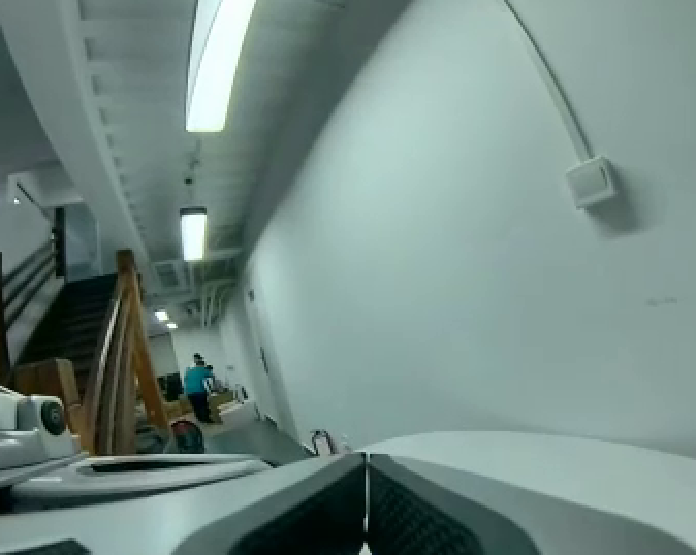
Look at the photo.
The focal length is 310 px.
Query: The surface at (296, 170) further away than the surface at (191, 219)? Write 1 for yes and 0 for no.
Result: 0
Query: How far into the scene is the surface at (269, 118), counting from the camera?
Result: 2.02 m
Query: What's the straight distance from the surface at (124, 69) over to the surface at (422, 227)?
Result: 1.63 m
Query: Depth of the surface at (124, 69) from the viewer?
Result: 1.25 m
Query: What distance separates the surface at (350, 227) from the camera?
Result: 1.48 m
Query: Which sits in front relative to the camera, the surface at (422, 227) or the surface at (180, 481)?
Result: the surface at (180, 481)
